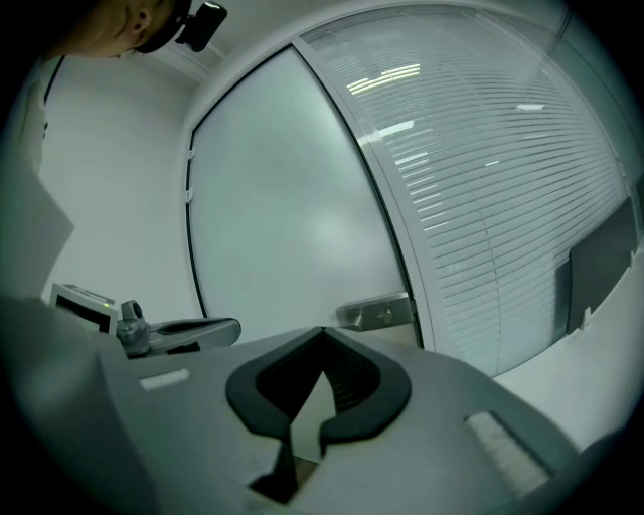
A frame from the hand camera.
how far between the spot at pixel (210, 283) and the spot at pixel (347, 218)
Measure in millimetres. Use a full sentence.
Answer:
The direct distance between the spot at pixel (210, 283) and the spot at pixel (347, 218) works out to 640 millimetres.
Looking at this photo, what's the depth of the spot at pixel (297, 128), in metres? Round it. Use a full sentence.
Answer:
The camera is separated from the spot at pixel (297, 128) by 0.39 metres.
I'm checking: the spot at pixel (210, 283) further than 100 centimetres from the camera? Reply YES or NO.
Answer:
NO
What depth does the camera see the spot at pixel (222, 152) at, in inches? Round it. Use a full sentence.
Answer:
In camera coordinates, the spot at pixel (222, 152) has a depth of 22 inches.
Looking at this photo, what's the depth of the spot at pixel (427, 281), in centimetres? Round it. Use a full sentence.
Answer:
From the lens, the spot at pixel (427, 281) is about 27 centimetres away.
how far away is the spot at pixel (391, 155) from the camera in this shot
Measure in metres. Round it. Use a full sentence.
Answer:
Measured from the camera, the spot at pixel (391, 155) is 0.30 metres away.
